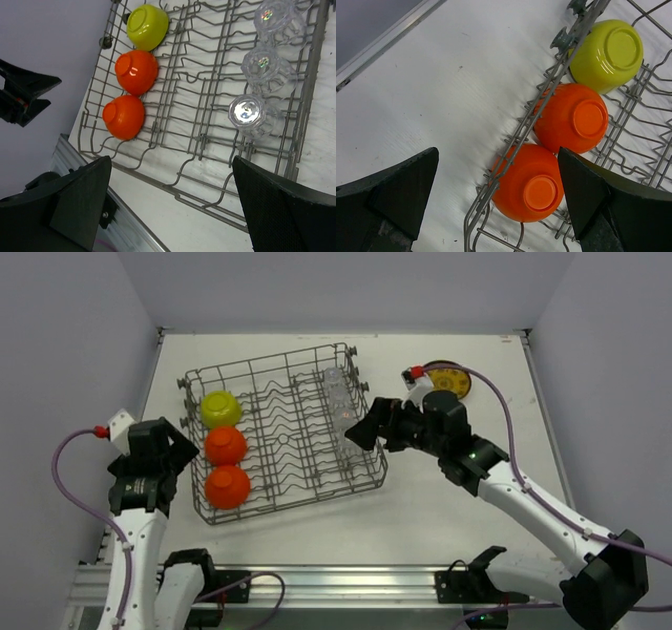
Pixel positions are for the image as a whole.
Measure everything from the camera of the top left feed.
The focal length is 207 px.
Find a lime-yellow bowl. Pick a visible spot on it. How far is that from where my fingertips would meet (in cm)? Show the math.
Where the fingertips would meet: pixel (170, 154), depth ~ 14.9 cm
Lime-yellow bowl: pixel (147, 25), depth ~ 45.6 cm
Forward = object depth - fingertip depth = 45.6 - 14.9 = 30.7 cm
Right of the fingertips ~ -5.4 cm
Down from the fingertips ~ -24.9 cm
Straight-line distance = sqrt(forward**2 + right**2 + down**2) = sqrt(30.7**2 + (-5.4)**2 + (-24.9)**2) = 39.9 cm
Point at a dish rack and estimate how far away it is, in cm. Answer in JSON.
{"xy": [163, 187], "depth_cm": 33.3}
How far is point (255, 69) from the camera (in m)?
0.267
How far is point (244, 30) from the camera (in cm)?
36.8
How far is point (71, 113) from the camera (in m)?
0.717
